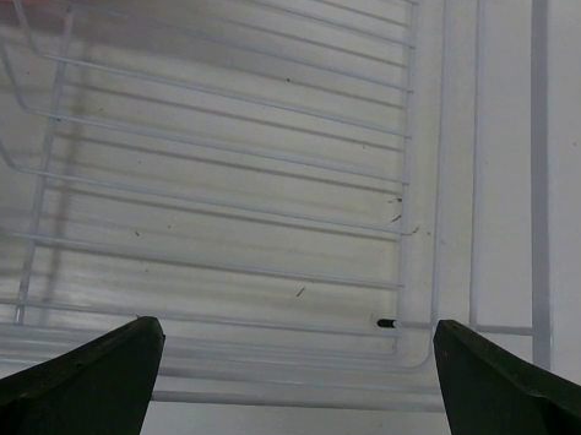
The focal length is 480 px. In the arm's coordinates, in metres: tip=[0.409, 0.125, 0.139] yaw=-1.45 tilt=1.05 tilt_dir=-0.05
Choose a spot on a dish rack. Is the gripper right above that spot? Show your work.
Dish rack: at (234, 161)
Where the gripper would land: (244, 335)
Offset right in the image ≈ -0.009 m
Offset up in the image ≈ 0.101 m
Image right, in the arm's axes = (cos(yaw), sin(yaw)) = (cos(-1.45), sin(-1.45)) = (0.121, -0.993)
Image up, in the arm's axes = (-sin(yaw), cos(yaw)) = (0.993, 0.121)
Move = offset right × image right + offset up × image up = -0.009 × (0.121, -0.993) + 0.101 × (0.993, 0.121) = (0.099, 0.021) m
Target = tip + move = (0.409, 0.125) + (0.099, 0.021) = (0.508, 0.146) m
Distance to move = √(0.099² + 0.021²) = 0.101 m
Lined up (within 0.02 m)? 0.101 ≥ 0.02, so no
